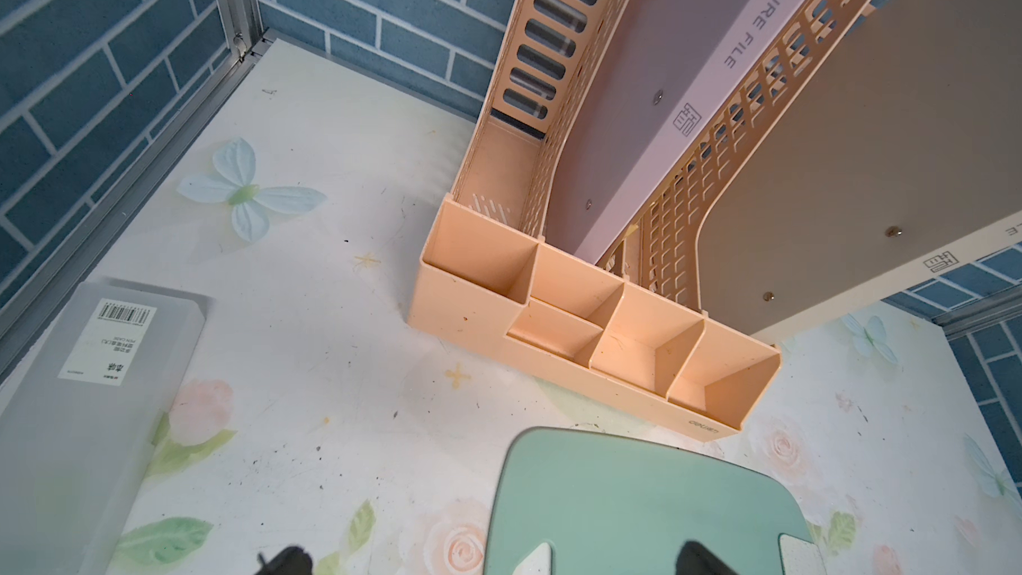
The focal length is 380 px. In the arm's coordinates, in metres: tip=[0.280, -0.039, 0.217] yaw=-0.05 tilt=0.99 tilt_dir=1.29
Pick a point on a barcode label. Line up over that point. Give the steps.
Barcode label: pixel (119, 313)
Going straight down, the gripper lands at: (395, 550)
Error right in the image ≈ -0.204 m
Error up in the image ≈ 0.136 m
Image right, in the arm's axes = (cos(yaw), sin(yaw)) = (cos(-0.05), sin(-0.05)) = (0.999, -0.050)
Image up, in the arm's axes = (-sin(yaw), cos(yaw)) = (0.050, 0.999)
Move = error right × image right + error up × image up = -0.204 × (0.999, -0.050) + 0.136 × (0.050, 0.999) = (-0.197, 0.146) m
New position = tip + move = (0.280, -0.039) + (-0.197, 0.146) = (0.083, 0.107) m
Length of the move = √((-0.197)² + 0.146²) = 0.245 m
Lined up to begin with (within 0.02 m)? 0.245 ≥ 0.02, so no
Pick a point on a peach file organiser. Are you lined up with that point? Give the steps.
Peach file organiser: pixel (546, 313)
Going straight down, the gripper lands at: (395, 550)
Error right in the image ≈ 0.100 m
Error up in the image ≈ 0.166 m
Image right, in the arm's axes = (cos(yaw), sin(yaw)) = (cos(-0.05), sin(-0.05)) = (0.999, -0.050)
Image up, in the arm's axes = (-sin(yaw), cos(yaw)) = (0.050, 0.999)
Move = error right × image right + error up × image up = 0.100 × (0.999, -0.050) + 0.166 × (0.050, 0.999) = (0.108, 0.161) m
New position = tip + move = (0.280, -0.039) + (0.108, 0.161) = (0.388, 0.122) m
Length of the move = √(0.108² + 0.161²) = 0.194 m
Lined up (within 0.02 m)? 0.194 ≥ 0.02, so no
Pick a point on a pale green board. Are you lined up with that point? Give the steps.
Pale green board: pixel (614, 498)
Going straight down, the gripper lands at: (395, 550)
Error right in the image ≈ 0.186 m
Error up in the image ≈ 0.037 m
Image right, in the arm's axes = (cos(yaw), sin(yaw)) = (cos(-0.05), sin(-0.05)) = (0.999, -0.050)
Image up, in the arm's axes = (-sin(yaw), cos(yaw)) = (0.050, 0.999)
Move = error right × image right + error up × image up = 0.186 × (0.999, -0.050) + 0.037 × (0.050, 0.999) = (0.188, 0.028) m
New position = tip + move = (0.280, -0.039) + (0.188, 0.028) = (0.468, -0.011) m
Length of the move = √(0.188² + 0.028²) = 0.190 m
Lined up (within 0.02 m)? 0.190 ≥ 0.02, so no
